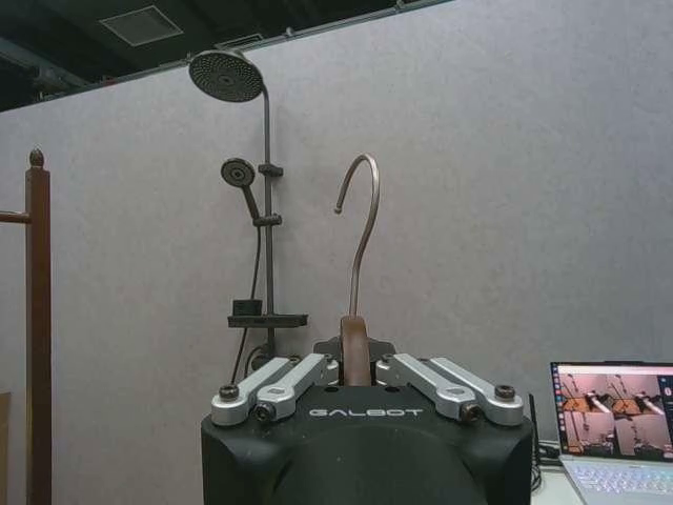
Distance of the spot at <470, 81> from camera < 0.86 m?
No
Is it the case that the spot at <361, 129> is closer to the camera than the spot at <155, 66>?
Yes
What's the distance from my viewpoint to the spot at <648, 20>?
1.21 m
